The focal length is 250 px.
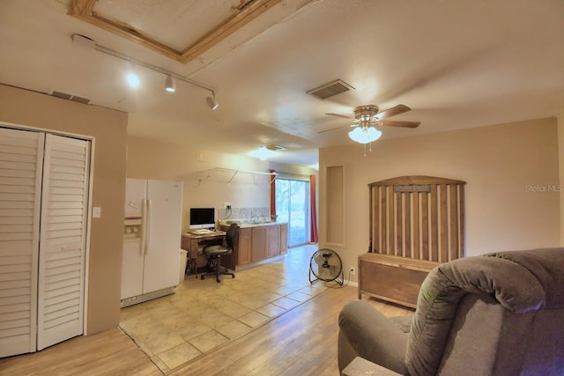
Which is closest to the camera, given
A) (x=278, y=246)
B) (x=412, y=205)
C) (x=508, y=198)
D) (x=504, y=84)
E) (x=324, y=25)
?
(x=324, y=25)

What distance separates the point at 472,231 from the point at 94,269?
4423 mm

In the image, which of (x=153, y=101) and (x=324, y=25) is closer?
(x=324, y=25)

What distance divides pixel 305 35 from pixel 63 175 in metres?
2.59

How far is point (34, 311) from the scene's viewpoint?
2.29 metres

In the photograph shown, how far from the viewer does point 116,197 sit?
280cm

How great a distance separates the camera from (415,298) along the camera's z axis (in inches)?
123

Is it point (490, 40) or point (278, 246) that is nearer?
point (490, 40)

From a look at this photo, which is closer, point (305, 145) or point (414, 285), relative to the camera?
point (414, 285)

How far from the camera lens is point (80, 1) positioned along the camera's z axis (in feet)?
3.92

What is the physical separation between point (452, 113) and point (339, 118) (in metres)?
1.18

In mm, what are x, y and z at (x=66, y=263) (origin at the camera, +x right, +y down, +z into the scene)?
(-2102, 739, 2480)

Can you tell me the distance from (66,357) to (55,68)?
7.99 ft

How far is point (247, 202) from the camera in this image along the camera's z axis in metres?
5.93

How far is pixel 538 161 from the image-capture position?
112 inches

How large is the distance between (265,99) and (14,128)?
2.24 m

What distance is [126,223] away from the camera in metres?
3.32

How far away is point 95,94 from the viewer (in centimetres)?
237

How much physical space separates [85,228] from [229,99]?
1.99m

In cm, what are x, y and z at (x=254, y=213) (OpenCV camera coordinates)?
(-66, 61, 605)

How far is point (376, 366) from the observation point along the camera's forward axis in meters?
1.15

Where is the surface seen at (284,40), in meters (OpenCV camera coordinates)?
(0.01, -0.86, 1.49)

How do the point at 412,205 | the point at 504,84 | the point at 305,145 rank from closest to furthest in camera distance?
the point at 504,84 → the point at 412,205 → the point at 305,145
